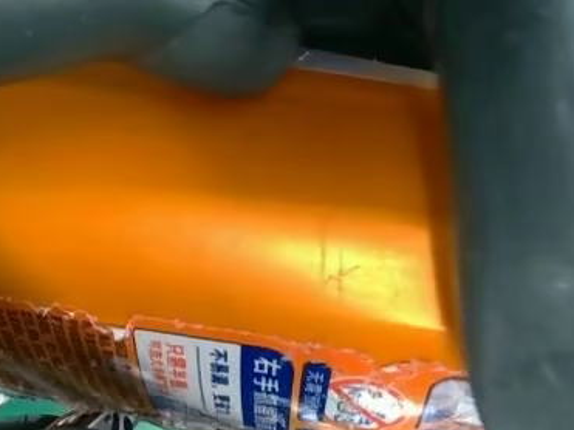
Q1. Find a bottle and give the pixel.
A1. (237, 226)

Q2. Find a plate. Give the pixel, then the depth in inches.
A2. Plate not found

